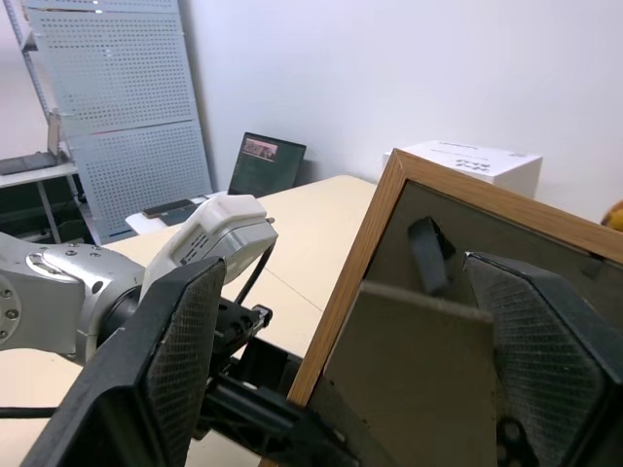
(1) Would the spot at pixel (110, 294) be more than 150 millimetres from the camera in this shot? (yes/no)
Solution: yes
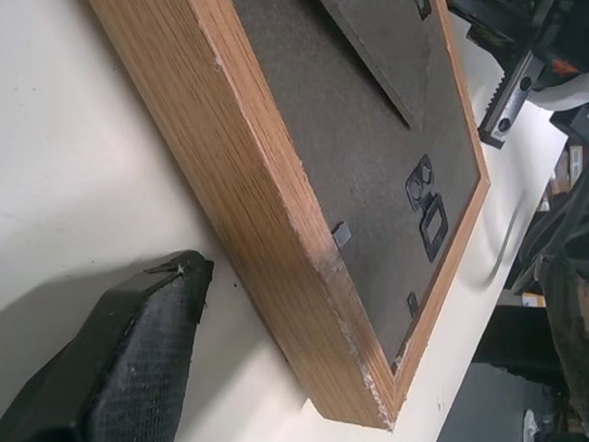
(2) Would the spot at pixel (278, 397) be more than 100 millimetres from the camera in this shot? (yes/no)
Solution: yes
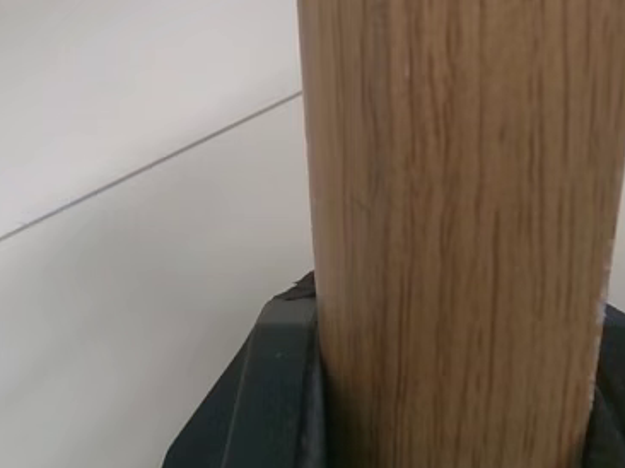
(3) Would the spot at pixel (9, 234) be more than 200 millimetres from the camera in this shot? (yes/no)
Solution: yes
